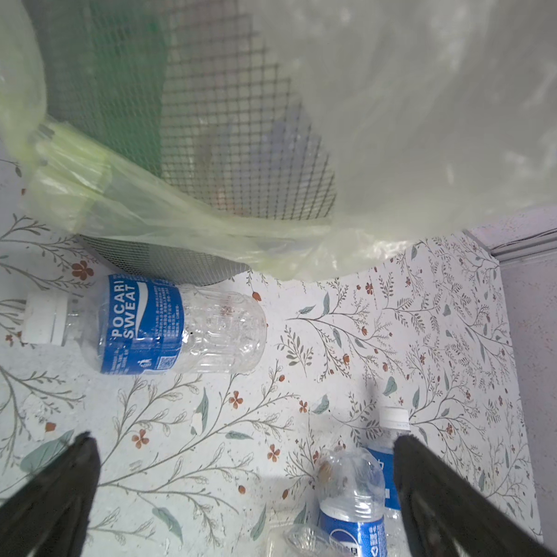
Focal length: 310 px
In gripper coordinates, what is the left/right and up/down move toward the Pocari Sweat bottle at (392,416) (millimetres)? right 149 mm and down 190 mm
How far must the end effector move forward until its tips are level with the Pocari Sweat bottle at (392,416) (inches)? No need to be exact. 7 in
